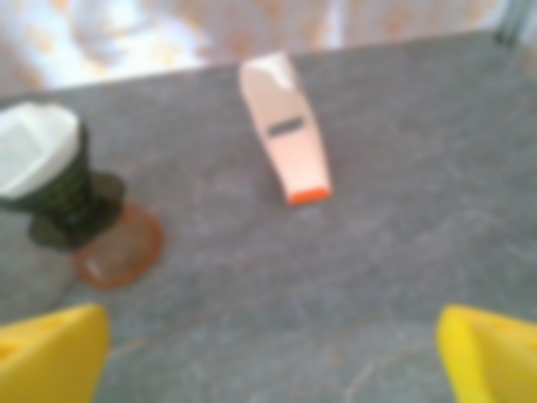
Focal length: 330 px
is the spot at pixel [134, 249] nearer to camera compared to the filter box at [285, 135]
Yes

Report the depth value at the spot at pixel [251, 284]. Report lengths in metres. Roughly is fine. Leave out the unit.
0.35

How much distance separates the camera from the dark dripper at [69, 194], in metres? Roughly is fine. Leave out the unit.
0.28

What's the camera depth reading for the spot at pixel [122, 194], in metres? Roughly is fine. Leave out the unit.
0.34

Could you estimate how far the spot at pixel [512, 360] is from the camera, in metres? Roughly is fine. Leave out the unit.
0.07

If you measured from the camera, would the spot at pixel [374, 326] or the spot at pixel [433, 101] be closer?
spot at pixel [374, 326]

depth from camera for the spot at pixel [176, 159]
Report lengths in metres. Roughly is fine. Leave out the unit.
0.49

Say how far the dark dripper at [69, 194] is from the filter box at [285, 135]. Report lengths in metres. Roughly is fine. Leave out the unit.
0.29

